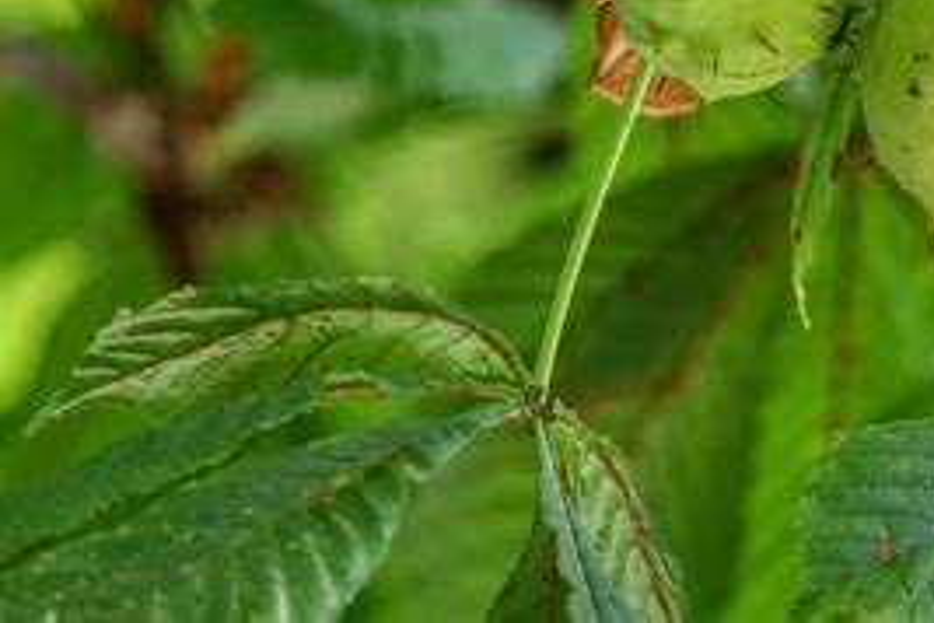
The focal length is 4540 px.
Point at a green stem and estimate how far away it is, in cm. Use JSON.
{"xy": [585, 232], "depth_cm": 64.6}
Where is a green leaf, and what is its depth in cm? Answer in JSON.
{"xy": [288, 348], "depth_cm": 62.5}
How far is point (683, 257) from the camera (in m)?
0.849
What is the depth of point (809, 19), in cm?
62.6
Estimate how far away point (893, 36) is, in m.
0.622
